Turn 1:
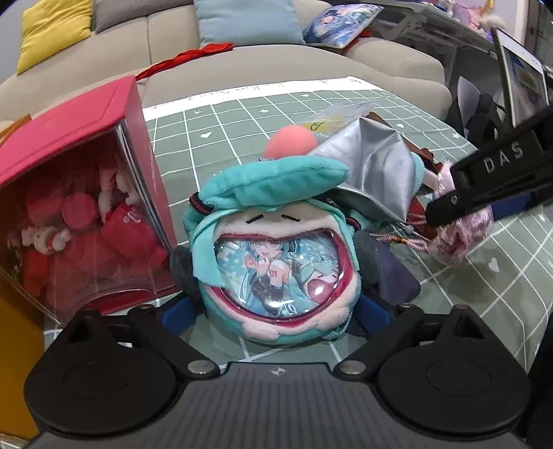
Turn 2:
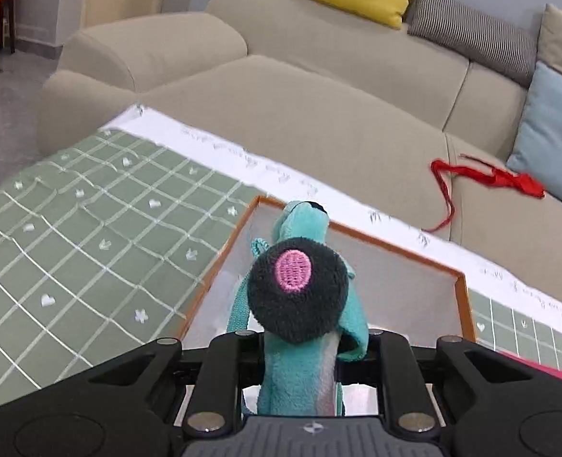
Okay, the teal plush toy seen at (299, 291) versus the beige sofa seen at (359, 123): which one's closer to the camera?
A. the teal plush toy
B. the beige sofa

A.

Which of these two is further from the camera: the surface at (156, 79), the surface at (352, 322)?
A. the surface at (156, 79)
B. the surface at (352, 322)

A.

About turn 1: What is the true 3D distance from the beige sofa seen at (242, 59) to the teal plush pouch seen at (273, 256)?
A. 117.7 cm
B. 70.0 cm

B.

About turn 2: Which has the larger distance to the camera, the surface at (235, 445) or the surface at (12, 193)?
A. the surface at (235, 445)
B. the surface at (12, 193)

B.

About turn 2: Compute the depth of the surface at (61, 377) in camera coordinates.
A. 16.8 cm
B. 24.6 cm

B.

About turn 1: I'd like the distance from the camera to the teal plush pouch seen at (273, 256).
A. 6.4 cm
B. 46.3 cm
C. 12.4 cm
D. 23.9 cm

C.

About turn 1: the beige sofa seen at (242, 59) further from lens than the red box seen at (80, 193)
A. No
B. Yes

B.

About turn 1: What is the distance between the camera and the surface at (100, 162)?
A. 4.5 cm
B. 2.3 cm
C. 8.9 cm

C.

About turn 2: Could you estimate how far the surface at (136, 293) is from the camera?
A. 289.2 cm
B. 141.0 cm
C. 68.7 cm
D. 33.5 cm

D.

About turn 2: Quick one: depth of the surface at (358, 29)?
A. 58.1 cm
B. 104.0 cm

B.

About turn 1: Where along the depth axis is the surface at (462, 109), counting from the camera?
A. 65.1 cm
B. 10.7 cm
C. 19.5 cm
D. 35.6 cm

A.

